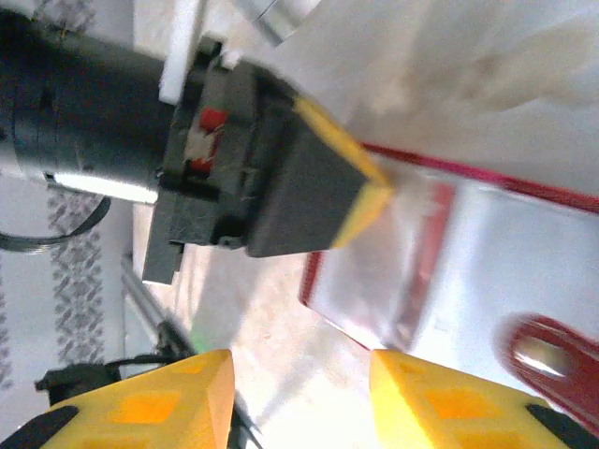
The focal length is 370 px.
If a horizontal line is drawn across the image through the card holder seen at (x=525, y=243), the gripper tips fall below it.
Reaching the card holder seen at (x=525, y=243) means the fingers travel 3.3in right, 0.3in up and 2.0in forward.
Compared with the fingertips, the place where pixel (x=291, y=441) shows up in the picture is lower.
